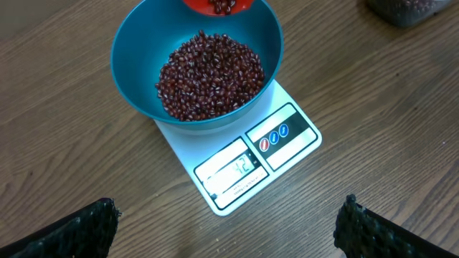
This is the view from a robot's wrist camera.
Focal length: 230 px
The alignment correction needed for the orange-red scoop located at (204, 10) in the gripper's frame is 2cm to the left and 8cm up.
The alignment correction needed for the blue bowl located at (161, 24) in the gripper's frame is 8cm to the left and 6cm up.
